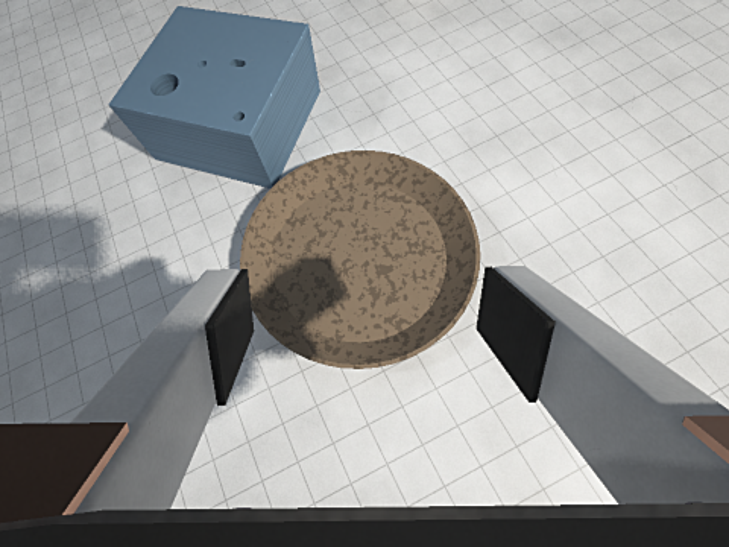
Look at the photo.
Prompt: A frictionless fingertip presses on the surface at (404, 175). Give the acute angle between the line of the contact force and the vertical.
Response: 42°

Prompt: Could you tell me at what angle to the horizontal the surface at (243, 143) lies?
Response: 90°

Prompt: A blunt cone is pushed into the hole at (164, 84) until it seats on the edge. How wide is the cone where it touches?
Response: 18 millimetres

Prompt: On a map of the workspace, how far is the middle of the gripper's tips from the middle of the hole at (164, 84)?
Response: 194 millimetres

